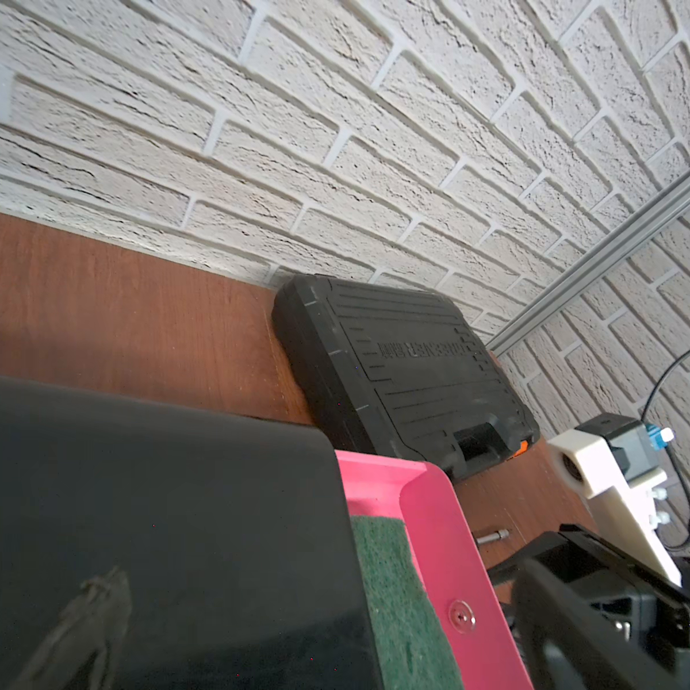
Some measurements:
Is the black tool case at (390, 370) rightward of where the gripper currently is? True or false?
True
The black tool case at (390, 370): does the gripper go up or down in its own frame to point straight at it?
Down
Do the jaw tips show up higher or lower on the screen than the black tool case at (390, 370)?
Lower
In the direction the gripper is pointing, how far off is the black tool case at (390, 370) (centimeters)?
About 32.9 cm
